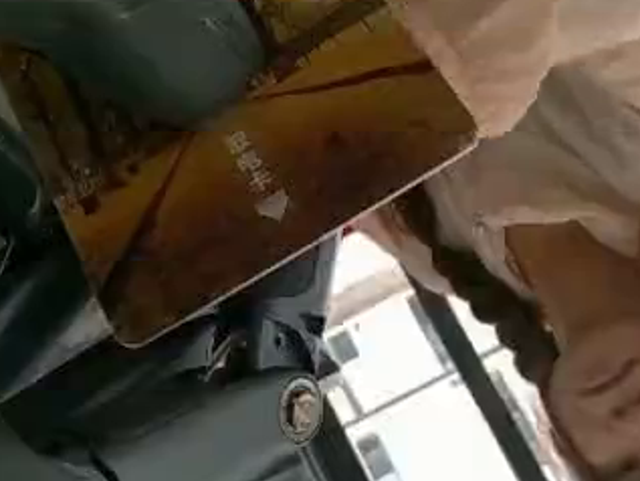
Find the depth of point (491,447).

3.469 m

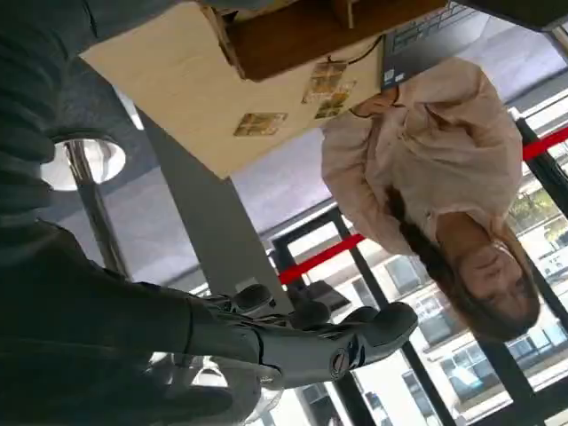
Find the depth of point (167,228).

2.506 m

